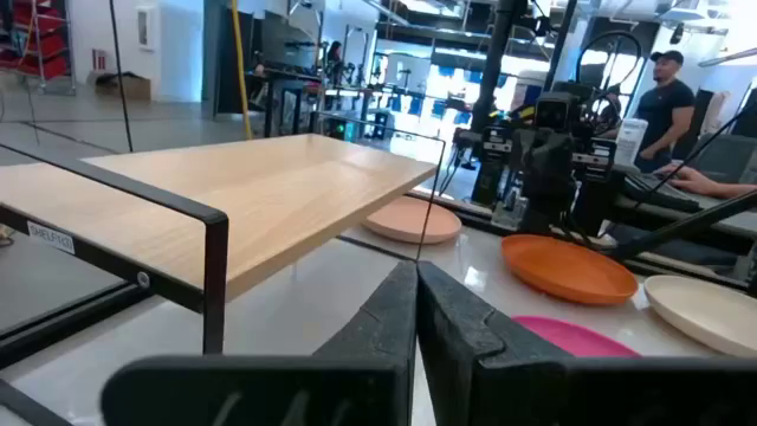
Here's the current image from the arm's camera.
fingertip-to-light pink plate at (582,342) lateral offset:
213 millimeters to the right
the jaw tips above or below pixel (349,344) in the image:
Above
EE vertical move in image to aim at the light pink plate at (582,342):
Down
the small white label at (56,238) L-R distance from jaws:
175 millimeters to the left
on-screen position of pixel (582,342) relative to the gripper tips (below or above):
Below
